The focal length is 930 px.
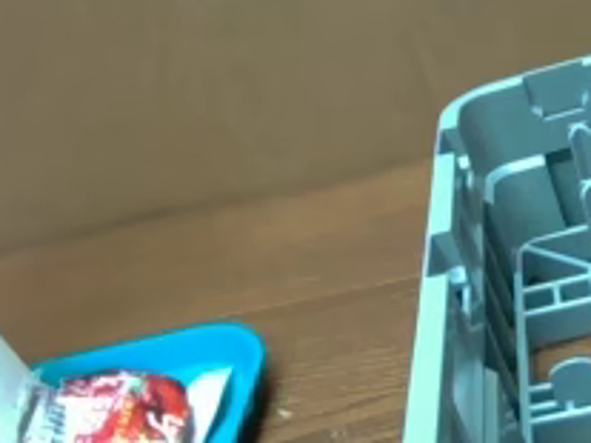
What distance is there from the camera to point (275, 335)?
518 mm

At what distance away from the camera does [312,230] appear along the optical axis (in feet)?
2.02

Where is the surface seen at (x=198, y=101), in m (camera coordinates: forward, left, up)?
(0.675, 0.065, 0.085)

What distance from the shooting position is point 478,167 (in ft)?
1.41

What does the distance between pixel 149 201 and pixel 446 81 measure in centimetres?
25.0

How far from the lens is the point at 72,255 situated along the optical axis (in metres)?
0.73

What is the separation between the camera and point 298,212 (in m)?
0.65

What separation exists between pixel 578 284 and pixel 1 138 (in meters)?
0.48

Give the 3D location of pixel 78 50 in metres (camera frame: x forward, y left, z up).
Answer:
(0.681, 0.147, 0.121)

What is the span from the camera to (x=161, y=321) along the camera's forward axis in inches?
22.99

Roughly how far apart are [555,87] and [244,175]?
32.5 cm

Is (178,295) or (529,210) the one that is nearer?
(529,210)

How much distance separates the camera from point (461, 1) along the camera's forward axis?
22.92 inches

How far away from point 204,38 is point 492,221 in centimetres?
29.2

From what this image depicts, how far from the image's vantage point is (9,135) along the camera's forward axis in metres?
0.74

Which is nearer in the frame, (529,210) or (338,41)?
(529,210)

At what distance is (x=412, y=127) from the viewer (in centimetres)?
63.7

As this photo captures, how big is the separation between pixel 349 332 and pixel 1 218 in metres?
0.39

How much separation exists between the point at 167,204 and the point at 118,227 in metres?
0.05

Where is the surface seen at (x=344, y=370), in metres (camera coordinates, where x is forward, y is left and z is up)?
(0.465, -0.026, -0.073)
